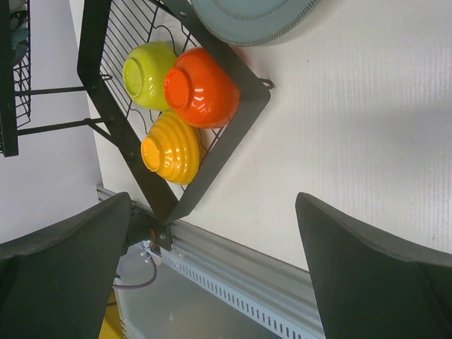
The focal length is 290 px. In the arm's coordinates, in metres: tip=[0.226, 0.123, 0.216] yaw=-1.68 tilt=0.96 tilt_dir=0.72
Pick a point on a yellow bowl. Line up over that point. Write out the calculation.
Yellow bowl: pixel (147, 66)
Spot straight below the gripper: (366, 138)
Gap right in the image ≈ -0.292 m
Gap up in the image ≈ 0.073 m
Image right, in the arm's axes = (cos(yaw), sin(yaw)) = (cos(-1.68), sin(-1.68)) = (-0.109, -0.994)
Image up, in the arm's axes = (-sin(yaw), cos(yaw)) = (0.994, -0.109)
Move = gap right × image right + gap up × image up = -0.292 × (-0.109, -0.994) + 0.073 × (0.994, -0.109) = (0.104, 0.282) m
New position = tip + move = (0.226, 0.123) + (0.104, 0.282) = (0.330, 0.405) m
Distance to move = √(0.104² + 0.282²) = 0.301 m
Lined up before the move (within 0.02 m)? 0.301 ≥ 0.02, so no
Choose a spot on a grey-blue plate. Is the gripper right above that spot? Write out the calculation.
Grey-blue plate: pixel (243, 12)
Spot straight below the gripper: (366, 138)
Gap right in the image ≈ -0.136 m
Gap up in the image ≈ 0.127 m
Image right, in the arm's axes = (cos(yaw), sin(yaw)) = (cos(-1.68), sin(-1.68)) = (-0.109, -0.994)
Image up, in the arm's axes = (-sin(yaw), cos(yaw)) = (0.994, -0.109)
Move = gap right × image right + gap up × image up = -0.136 × (-0.109, -0.994) + 0.127 × (0.994, -0.109) = (0.141, 0.121) m
New position = tip + move = (0.226, 0.123) + (0.141, 0.121) = (0.367, 0.244) m
Distance to move = √(0.141² + 0.121²) = 0.186 m
Lined up (within 0.02 m)? 0.186 ≥ 0.02, so no
